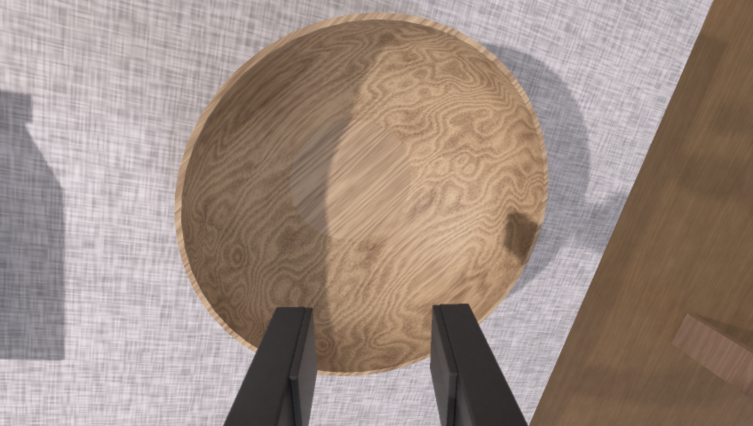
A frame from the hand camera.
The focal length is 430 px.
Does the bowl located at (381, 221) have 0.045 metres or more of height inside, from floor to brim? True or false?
True
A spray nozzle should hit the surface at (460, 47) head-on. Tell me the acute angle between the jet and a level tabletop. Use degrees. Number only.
6
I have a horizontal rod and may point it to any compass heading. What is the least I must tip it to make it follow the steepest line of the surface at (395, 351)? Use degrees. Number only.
83
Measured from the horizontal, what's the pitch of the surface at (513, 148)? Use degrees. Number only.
70
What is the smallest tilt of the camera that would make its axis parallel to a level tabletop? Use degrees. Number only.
64
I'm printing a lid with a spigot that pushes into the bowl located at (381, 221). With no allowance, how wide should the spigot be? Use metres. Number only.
0.170
